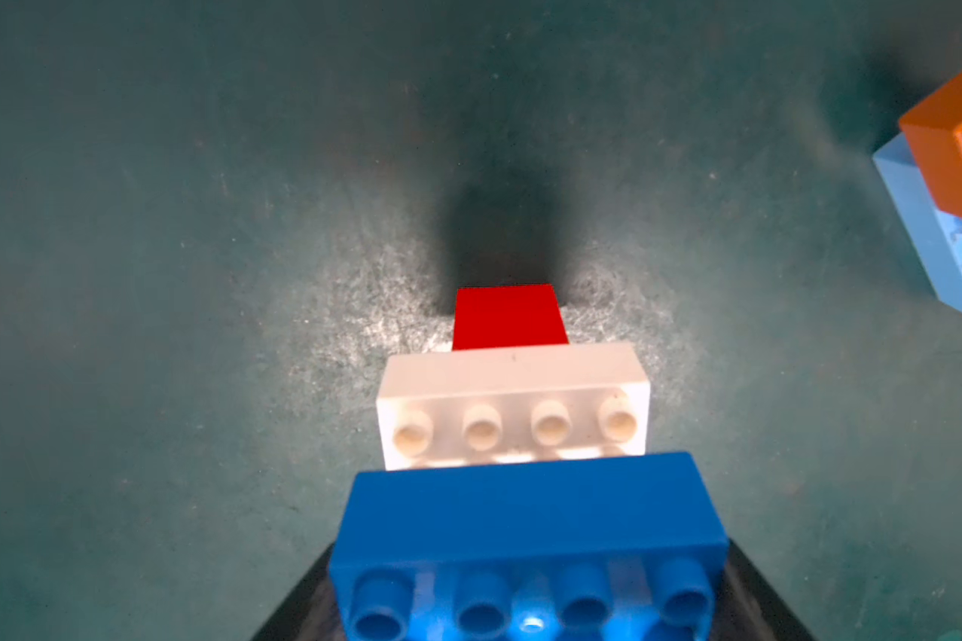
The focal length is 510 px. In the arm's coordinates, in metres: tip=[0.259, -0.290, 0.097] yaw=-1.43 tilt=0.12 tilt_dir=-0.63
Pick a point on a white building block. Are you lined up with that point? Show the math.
White building block: at (508, 404)
Where the gripper would land: (526, 582)
Gap right in the image ≈ -0.002 m
Gap up in the image ≈ 0.021 m
Image right, in the arm's axes = (cos(yaw), sin(yaw)) = (cos(-1.43), sin(-1.43)) = (0.140, -0.990)
Image up, in the arm's axes = (-sin(yaw), cos(yaw)) = (0.990, 0.140)
Move = gap right × image right + gap up × image up = -0.002 × (0.140, -0.990) + 0.021 × (0.990, 0.140) = (0.021, 0.005) m
Target = tip + move = (0.259, -0.290) + (0.021, 0.005) = (0.280, -0.285) m
Distance to move = √(0.021² + 0.005²) = 0.022 m
Lined up (within 0.02 m)? 0.022 ≥ 0.02, so no
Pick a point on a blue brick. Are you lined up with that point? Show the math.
Blue brick: at (503, 574)
Where the gripper would land: (526, 582)
Gap right in the image ≈ -0.005 m
Gap up in the image ≈ 0.016 m
Image right, in the arm's axes = (cos(yaw), sin(yaw)) = (cos(-1.43), sin(-1.43)) = (0.140, -0.990)
Image up, in the arm's axes = (-sin(yaw), cos(yaw)) = (0.990, 0.140)
Move = gap right × image right + gap up × image up = -0.005 × (0.140, -0.990) + 0.016 × (0.990, 0.140) = (0.015, 0.007) m
Target = tip + move = (0.259, -0.290) + (0.015, 0.007) = (0.274, -0.283) m
Distance to move = √(0.015² + 0.007²) = 0.017 m
Lined up (within 0.02 m)? 0.017 < 0.02, so yes
